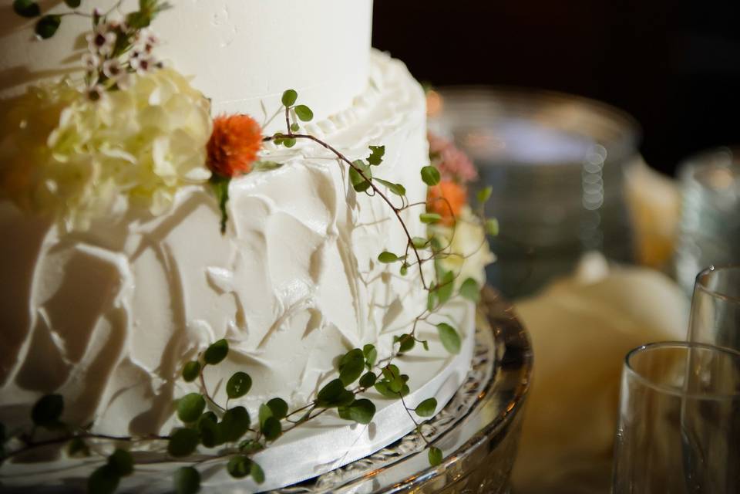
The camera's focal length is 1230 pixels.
How wide should I open the fingers to get around the small white flower cluster @ [116, 56]? about 3.3 centimetres
Not the length, the width: how wide is the orange pom flower @ [233, 145]? about 2.5 centimetres
Q: distance between the orange pom flower @ [233, 145] and the pink flower @ [451, 160]? about 22.0 centimetres
Give the depth of the cream colored flower @ [465, 248] relative to the camera. about 66.0 centimetres
